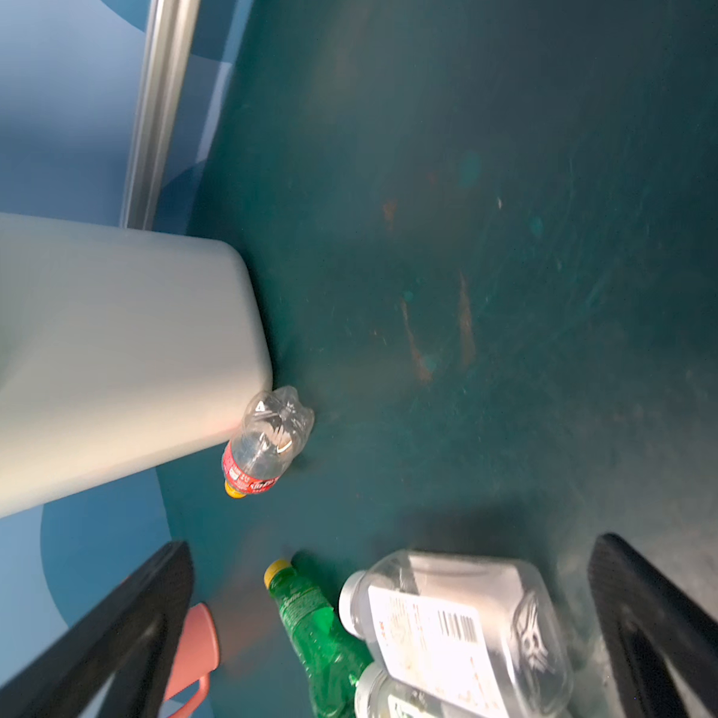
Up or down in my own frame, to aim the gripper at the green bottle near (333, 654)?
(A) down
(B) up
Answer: A
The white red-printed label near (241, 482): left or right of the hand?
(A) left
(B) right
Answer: A
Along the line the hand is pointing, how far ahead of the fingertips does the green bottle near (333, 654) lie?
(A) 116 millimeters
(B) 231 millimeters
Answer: A
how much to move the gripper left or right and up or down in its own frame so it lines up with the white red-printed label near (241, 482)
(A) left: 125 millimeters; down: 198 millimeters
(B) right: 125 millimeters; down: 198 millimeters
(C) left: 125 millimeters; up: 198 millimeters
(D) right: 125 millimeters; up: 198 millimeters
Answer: A
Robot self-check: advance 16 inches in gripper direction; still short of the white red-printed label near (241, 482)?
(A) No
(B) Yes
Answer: A
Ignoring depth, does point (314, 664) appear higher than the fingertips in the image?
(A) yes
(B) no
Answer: B
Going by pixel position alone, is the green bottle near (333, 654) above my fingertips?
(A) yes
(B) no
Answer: B
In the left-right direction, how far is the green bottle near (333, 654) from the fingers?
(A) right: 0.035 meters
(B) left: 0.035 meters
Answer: B
